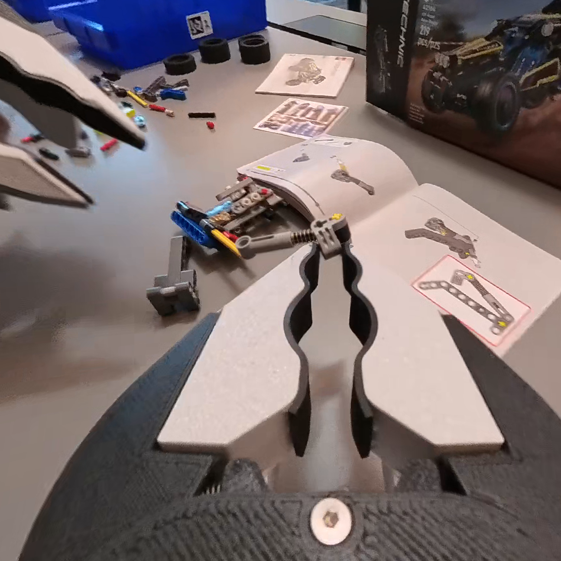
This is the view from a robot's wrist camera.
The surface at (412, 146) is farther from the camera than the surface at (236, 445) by 10.3 inches.
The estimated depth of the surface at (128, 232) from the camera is 11.5 inches.
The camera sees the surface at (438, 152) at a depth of 12.4 inches.
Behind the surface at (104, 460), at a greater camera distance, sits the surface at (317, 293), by 6.2 inches.
